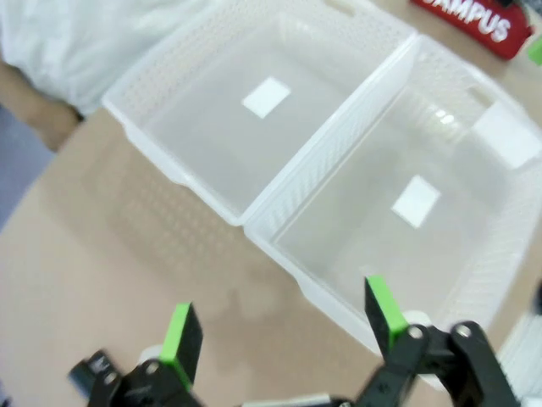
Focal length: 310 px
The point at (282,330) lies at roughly 274 mm from the camera.
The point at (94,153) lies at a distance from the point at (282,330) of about 287 mm.
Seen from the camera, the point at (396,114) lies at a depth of 338 mm.
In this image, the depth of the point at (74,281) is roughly 273 mm.
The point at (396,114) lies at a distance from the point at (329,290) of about 224 mm.
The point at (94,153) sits 322 mm from the camera.
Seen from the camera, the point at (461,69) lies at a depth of 261 mm.
